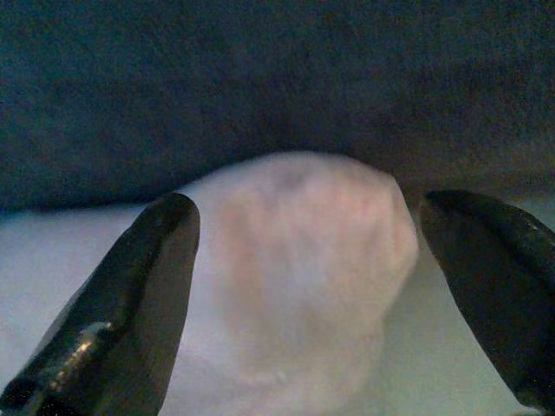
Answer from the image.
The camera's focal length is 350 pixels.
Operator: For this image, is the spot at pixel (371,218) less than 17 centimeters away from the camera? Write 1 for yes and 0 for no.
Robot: 1
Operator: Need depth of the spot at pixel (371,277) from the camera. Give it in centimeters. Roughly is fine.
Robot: Looks like 14 centimeters.
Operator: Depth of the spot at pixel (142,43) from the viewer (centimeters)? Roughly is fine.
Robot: It's 10 centimeters away.
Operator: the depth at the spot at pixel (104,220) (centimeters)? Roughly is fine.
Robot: Maybe 16 centimeters.
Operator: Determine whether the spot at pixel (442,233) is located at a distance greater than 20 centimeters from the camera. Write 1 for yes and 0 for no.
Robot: 0
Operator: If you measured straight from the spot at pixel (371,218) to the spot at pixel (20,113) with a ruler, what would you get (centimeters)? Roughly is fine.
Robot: roughly 13 centimeters
